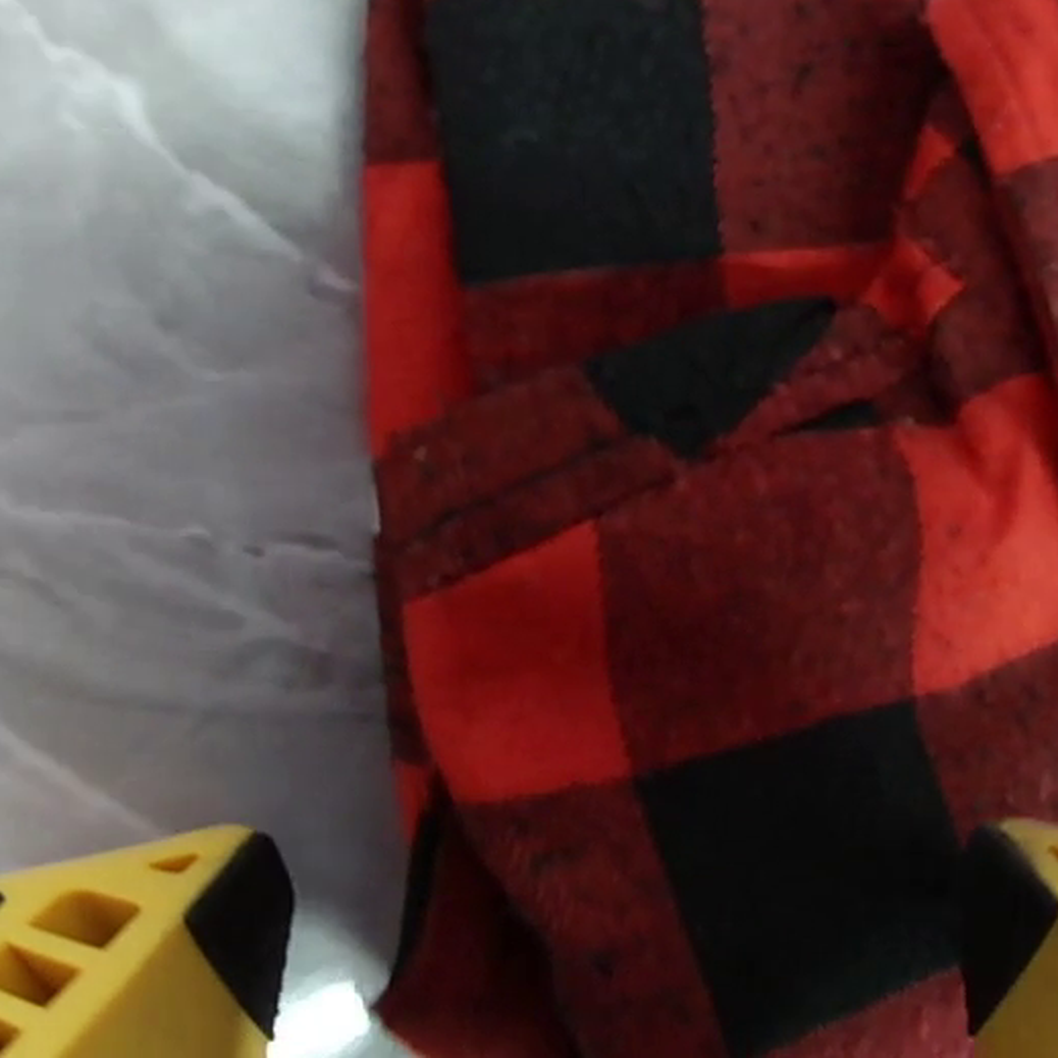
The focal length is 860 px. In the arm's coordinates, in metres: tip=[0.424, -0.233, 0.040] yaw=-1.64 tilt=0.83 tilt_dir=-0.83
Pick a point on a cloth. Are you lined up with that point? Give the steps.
Cloth: at (798, 225)
Going straight down, the gripper lands at: (646, 878)
Error right in the image ~ 0.026 m
Error up in the image ~ 0.082 m
Image right, in the arm's axes = (cos(yaw), sin(yaw)) = (cos(-1.64), sin(-1.64)) = (-0.069, -0.998)
Image up, in the arm's axes = (-sin(yaw), cos(yaw)) = (0.998, -0.069)
Move = error right * image right + error up * image up = 0.026 * (-0.069, -0.998) + 0.082 * (0.998, -0.069) = (0.080, -0.032) m
Goal = tip + move = (0.424, -0.233) + (0.080, -0.032) = (0.504, -0.265) m
Distance to move = sqrt(0.080**2 + (-0.032)**2) = 0.086 m
Lined up (within 0.02 m)? 0.086 >= 0.02, so no
